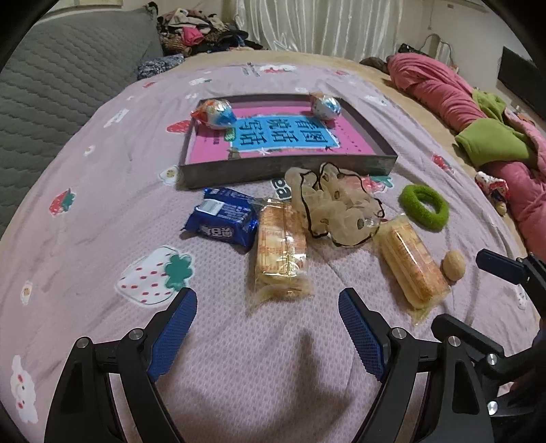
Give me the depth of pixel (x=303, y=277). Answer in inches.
6.0 in
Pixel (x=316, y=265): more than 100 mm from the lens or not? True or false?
true
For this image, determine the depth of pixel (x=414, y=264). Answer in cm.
14.8 cm
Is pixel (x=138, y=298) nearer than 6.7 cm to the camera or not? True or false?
false
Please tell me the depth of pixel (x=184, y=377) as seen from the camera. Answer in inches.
4.7 in
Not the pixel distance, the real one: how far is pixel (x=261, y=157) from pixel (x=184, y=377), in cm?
23.0 cm
